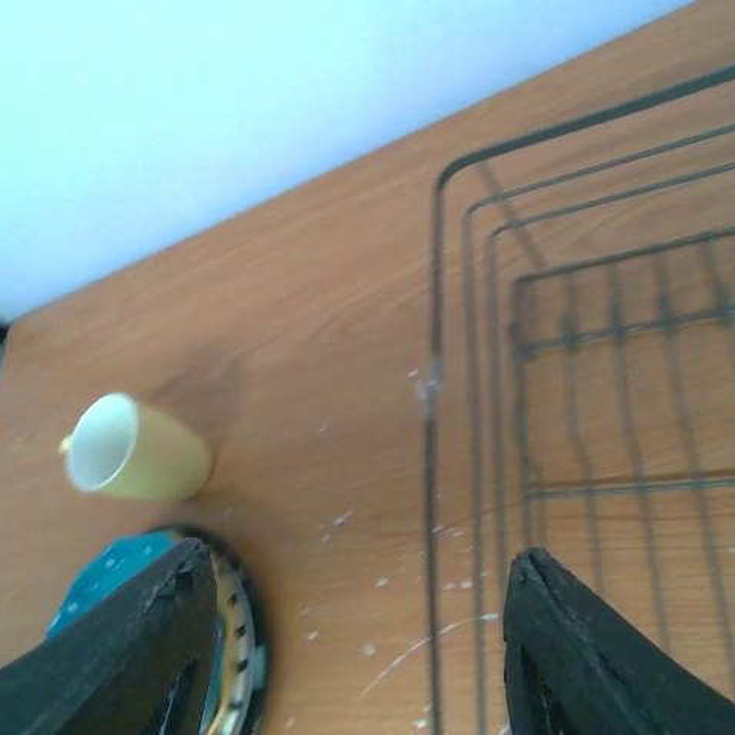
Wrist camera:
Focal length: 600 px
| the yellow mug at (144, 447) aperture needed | 77 millimetres |
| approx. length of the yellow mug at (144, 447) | 121 millimetres |
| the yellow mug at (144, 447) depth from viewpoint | 476 millimetres |
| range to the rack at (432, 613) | 401 millimetres |
